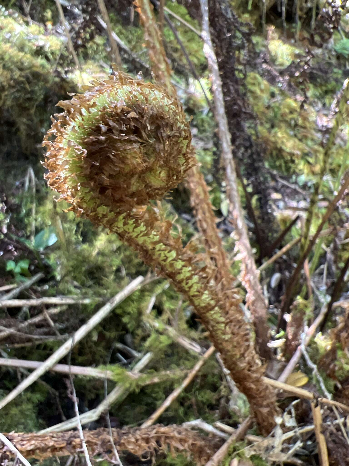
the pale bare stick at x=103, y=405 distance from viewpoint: 18.8 cm
